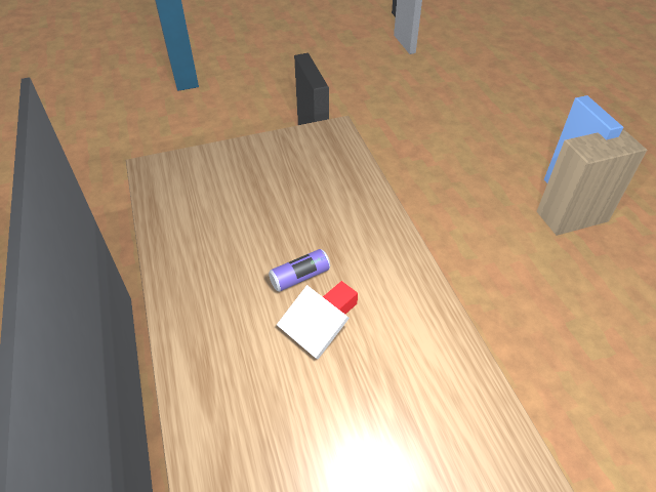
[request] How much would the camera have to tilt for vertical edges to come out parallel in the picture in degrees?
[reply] About 48 deg.
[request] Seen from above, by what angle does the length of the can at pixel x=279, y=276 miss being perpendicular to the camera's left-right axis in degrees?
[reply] About 61 deg.
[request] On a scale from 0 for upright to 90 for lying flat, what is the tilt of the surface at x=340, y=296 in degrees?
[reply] About 90 deg.
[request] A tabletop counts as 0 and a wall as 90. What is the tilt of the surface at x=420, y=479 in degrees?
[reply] About 0 deg.
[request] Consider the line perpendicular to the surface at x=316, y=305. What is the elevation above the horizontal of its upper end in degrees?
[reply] About 63 deg.
